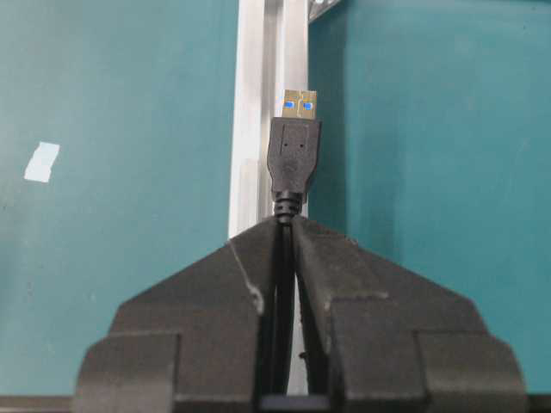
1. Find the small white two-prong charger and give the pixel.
There isn't a small white two-prong charger in this view.
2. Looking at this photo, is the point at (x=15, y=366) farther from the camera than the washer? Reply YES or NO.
I'd need a view that shows the washer, and this one doesn't.
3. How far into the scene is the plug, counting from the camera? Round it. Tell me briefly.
About 0.16m from the camera.
